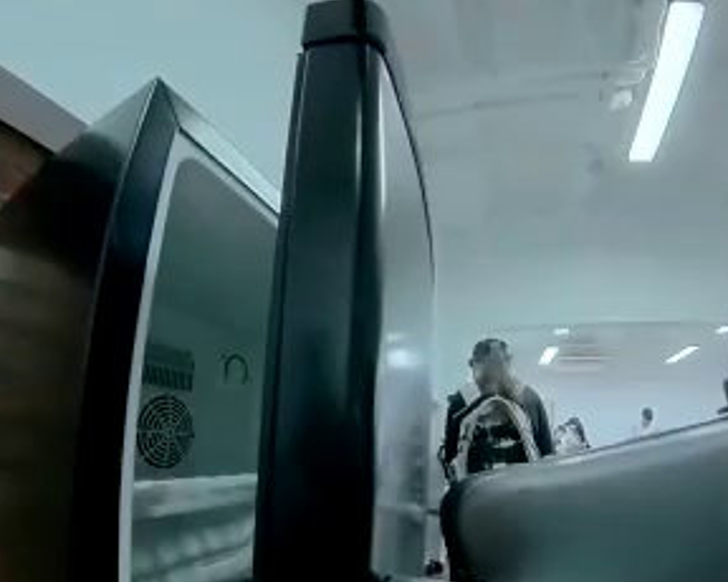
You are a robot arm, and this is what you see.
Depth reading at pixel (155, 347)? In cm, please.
The depth of pixel (155, 347) is 36.9 centimetres.
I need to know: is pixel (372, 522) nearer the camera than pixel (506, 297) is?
Yes
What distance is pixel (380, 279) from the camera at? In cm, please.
From the viewpoint of this photo, pixel (380, 279) is 11.1 centimetres away.
